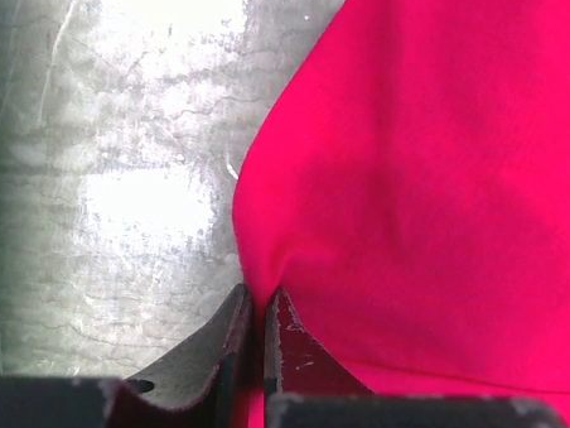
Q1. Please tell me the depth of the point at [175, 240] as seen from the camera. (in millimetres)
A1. 146 millimetres

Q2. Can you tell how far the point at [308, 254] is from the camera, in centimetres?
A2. 14.2 centimetres

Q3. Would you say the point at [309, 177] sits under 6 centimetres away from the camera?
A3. no

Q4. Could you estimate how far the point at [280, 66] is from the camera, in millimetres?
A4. 129 millimetres

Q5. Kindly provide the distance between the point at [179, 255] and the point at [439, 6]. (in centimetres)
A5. 9.7 centimetres

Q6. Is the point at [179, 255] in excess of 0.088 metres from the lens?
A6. yes

